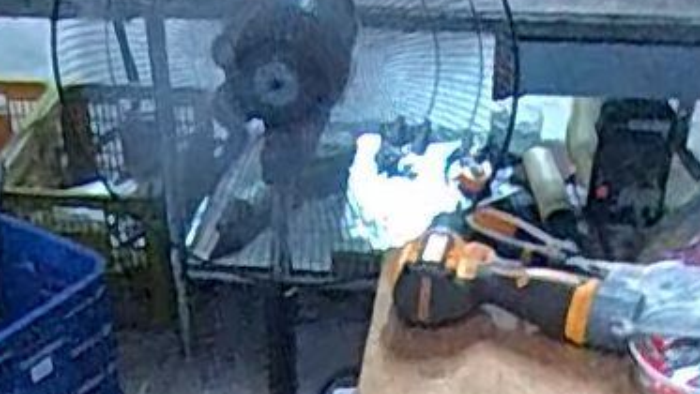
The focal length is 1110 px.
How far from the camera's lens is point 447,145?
2306 mm

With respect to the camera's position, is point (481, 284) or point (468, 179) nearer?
point (481, 284)

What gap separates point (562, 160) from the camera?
229.4cm

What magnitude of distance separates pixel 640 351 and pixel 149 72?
5.701 ft

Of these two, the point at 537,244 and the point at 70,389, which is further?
the point at 70,389

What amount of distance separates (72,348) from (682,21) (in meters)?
1.148

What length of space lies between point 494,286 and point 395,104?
4.383 feet

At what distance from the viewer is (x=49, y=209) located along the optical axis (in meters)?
2.115

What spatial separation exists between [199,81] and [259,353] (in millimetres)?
659

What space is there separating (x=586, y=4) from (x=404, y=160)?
0.740 m

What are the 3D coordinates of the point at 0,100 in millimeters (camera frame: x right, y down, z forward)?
(-775, -213, 2515)

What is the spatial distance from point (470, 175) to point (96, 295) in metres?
0.812

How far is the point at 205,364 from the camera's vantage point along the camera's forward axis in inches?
81.41

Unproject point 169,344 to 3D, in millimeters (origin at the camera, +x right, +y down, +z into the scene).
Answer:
(-341, 280, 2105)

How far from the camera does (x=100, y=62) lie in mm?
2123

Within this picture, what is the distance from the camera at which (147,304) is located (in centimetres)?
212.2

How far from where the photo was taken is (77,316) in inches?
74.89

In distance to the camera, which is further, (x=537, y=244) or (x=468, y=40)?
(x=468, y=40)

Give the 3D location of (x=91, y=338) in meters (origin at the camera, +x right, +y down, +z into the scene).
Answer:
(-0.452, 0.248, 1.943)

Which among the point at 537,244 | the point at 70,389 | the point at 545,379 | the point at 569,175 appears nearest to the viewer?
the point at 545,379

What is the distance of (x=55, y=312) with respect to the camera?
184.7cm

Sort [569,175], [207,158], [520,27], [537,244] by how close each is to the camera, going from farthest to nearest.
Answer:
[207,158] → [569,175] → [520,27] → [537,244]

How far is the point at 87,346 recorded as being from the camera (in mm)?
1948
